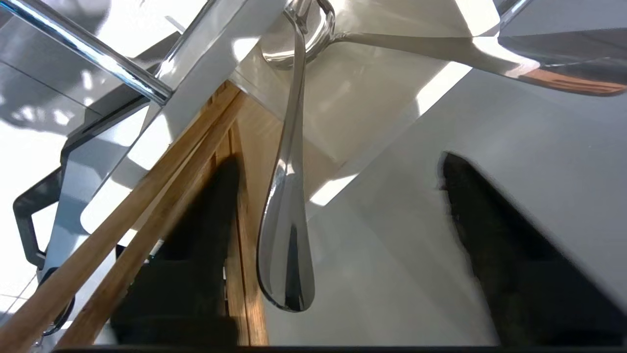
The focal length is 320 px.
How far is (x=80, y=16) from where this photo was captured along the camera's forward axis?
1.885 feet

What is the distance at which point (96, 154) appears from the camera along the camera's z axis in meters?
0.45

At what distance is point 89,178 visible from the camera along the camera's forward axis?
18.43 inches

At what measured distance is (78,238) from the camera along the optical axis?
510 mm

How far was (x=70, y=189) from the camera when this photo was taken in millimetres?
475

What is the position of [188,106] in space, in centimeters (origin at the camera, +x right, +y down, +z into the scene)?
(-4.3, -2.5, 10.9)

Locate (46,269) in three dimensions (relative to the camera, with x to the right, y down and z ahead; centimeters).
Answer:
(-45.5, 15.3, 53.7)

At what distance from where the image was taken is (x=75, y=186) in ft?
1.55

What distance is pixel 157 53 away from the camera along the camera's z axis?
0.64 metres

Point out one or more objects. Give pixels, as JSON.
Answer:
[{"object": "white cup", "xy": [357, 93]}, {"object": "wooden chopsticks", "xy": [154, 225]}, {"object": "slim silver fork", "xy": [286, 235]}]

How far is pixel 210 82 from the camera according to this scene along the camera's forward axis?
10.7 cm
